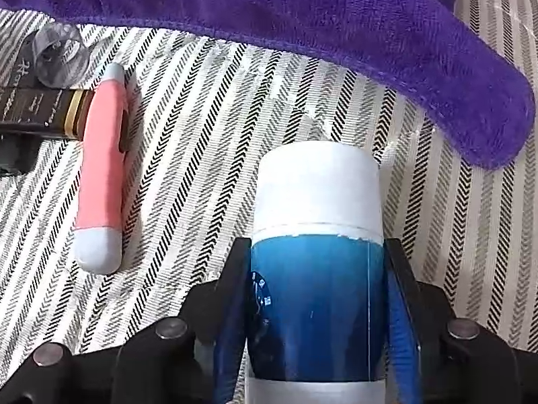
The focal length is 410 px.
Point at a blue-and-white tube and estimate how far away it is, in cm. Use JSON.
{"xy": [317, 318], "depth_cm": 8.8}
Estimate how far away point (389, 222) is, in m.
0.133
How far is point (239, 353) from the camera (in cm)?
8.7
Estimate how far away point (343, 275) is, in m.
0.092
